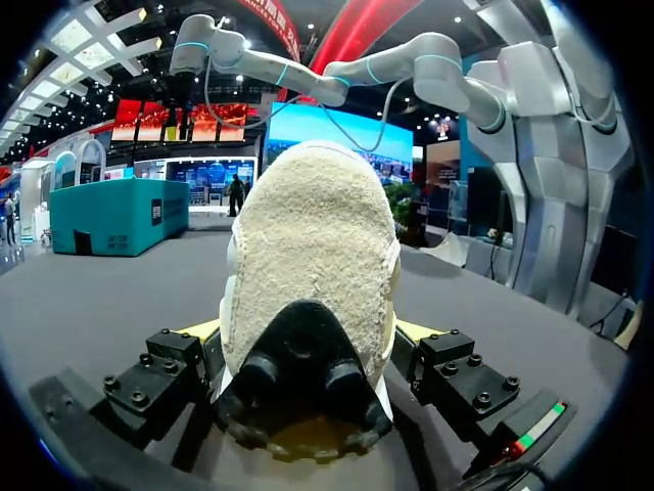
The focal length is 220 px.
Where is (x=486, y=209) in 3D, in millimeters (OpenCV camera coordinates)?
(989, -207, 989)

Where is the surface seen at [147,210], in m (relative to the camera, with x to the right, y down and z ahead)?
(-0.337, -0.066, 0.320)

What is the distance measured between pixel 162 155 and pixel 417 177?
691.4 cm

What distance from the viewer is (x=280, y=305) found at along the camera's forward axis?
6.2 centimetres

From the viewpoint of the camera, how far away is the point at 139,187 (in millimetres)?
276

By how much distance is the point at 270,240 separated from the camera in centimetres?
6.7

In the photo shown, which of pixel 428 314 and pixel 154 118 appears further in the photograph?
pixel 154 118

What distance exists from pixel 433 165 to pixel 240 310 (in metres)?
5.747

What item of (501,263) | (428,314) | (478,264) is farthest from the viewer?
(478,264)

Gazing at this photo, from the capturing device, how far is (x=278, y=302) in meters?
0.062

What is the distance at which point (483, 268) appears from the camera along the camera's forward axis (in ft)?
2.941

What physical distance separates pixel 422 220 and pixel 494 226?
366.9cm

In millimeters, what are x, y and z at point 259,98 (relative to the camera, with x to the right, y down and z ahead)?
(-1627, -3888, 4670)

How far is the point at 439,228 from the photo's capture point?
4.458 meters

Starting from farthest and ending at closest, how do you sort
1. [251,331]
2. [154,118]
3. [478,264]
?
1. [154,118]
2. [478,264]
3. [251,331]

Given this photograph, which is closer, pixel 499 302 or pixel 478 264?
pixel 499 302

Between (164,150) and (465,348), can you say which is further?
(164,150)

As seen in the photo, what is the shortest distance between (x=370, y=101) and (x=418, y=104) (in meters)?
1.284

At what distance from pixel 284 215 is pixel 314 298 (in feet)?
0.091

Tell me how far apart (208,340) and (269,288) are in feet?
0.158

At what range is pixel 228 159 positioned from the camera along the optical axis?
16.910ft

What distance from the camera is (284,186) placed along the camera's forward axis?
0.070m

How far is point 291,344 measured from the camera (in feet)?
0.178
